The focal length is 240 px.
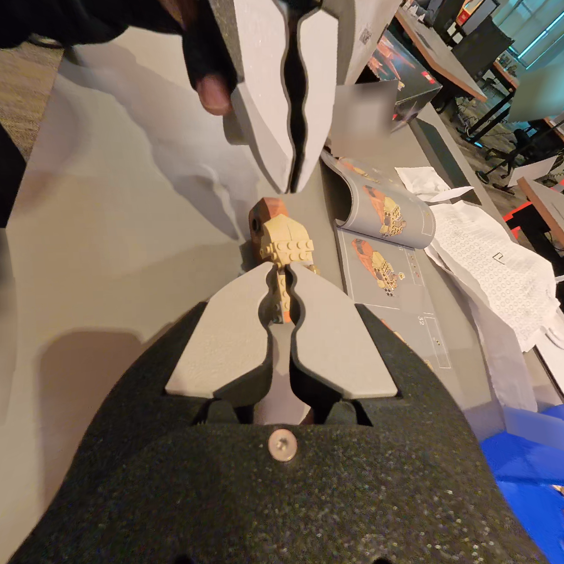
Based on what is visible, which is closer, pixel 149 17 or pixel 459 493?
pixel 459 493

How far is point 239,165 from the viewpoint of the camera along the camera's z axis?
0.251 metres

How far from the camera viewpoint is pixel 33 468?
110mm

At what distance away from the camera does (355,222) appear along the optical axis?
0.254 m

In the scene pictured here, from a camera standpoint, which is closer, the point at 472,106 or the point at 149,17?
the point at 149,17

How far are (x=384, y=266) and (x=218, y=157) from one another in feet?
0.708

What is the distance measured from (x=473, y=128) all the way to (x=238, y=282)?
5.369m

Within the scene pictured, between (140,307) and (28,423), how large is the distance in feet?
0.239

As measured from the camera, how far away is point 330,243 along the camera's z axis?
10.23 inches

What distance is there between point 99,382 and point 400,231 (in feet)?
0.985

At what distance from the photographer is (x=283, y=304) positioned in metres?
0.153

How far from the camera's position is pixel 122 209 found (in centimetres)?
17.9

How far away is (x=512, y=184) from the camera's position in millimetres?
3211

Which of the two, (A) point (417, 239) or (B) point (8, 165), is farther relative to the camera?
(A) point (417, 239)

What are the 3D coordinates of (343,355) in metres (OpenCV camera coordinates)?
(0.019, 0.023, 0.075)

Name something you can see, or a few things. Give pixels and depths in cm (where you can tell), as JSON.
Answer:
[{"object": "dark box", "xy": [406, 88]}, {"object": "orange nose", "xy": [264, 213], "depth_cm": 18.5}]

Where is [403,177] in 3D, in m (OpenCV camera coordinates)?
(0.204, -0.174, 0.396)

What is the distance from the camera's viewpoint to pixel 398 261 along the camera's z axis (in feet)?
0.946
